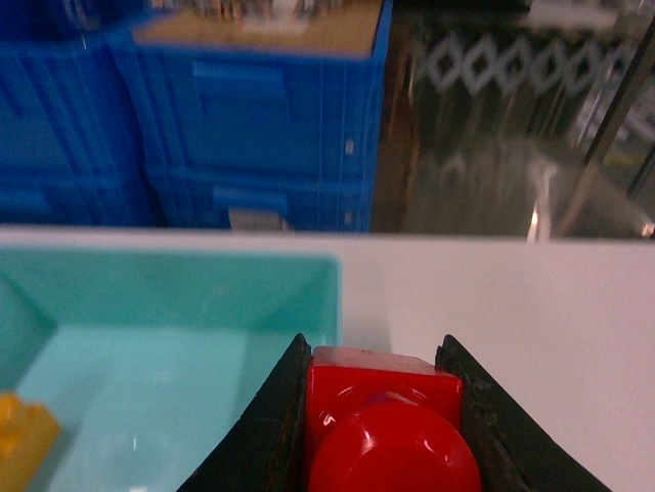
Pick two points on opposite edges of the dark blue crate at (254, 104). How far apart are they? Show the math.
Physical size ≈ 30.7 cm
Edges: (139, 119), (382, 89)
Size in the image = √((382 - 139)² + (119 - 89)²) = 245 px
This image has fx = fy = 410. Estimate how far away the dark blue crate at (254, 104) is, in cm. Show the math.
Distance from the camera = focal length × physical size / size in the image = 410 × 30.7 / 245 = 51.4 cm
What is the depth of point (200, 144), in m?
0.535
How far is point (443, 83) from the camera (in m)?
1.347
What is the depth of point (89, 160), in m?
0.521
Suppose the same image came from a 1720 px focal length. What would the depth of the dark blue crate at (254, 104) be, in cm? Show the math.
Distance from the camera = focal length × physical size / size in the image = 1720 × 30.7 / 245 = 215.5 cm
